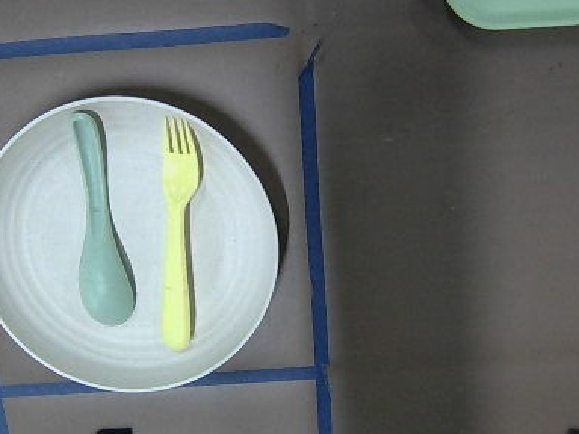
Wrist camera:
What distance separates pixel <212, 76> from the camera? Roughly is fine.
452 mm
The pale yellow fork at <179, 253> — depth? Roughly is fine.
471 mm
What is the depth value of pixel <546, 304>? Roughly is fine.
491 mm
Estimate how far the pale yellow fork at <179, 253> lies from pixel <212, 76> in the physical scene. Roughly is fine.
120 mm
